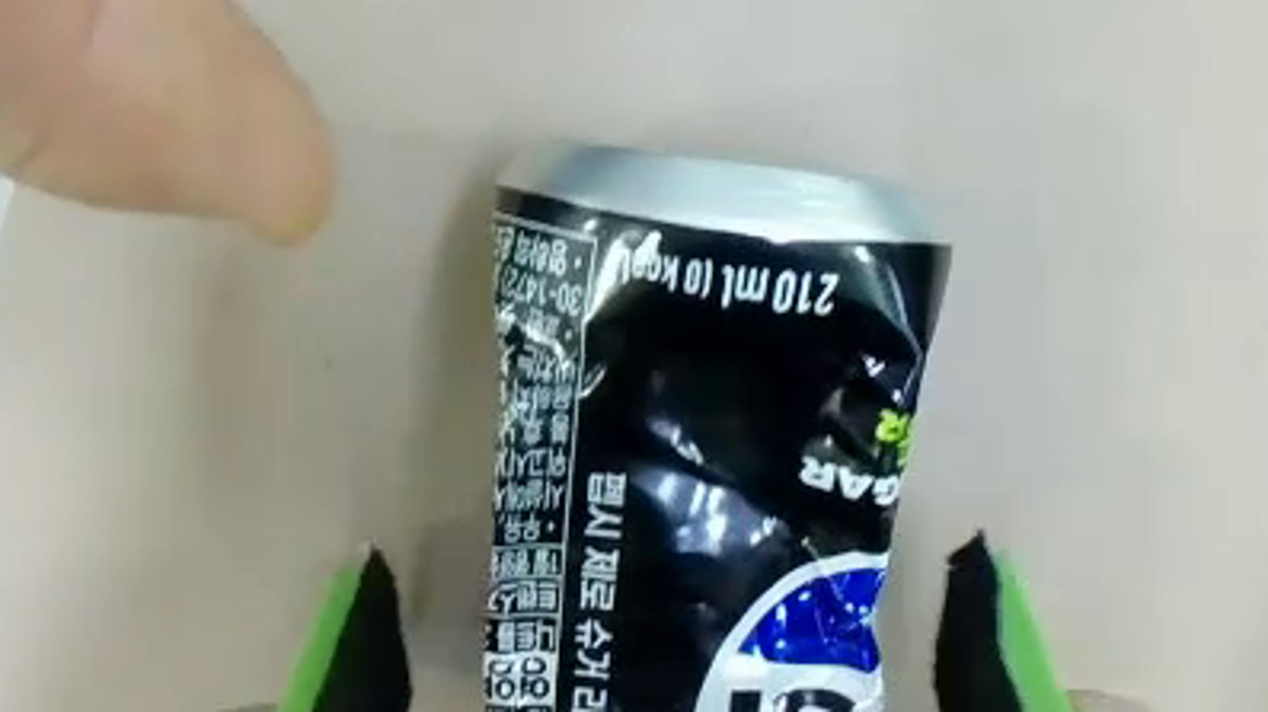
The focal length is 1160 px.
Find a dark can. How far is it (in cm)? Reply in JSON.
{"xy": [710, 327], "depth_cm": 10.7}
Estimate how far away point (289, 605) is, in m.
0.156
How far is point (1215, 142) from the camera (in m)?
0.161
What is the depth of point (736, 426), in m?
0.110
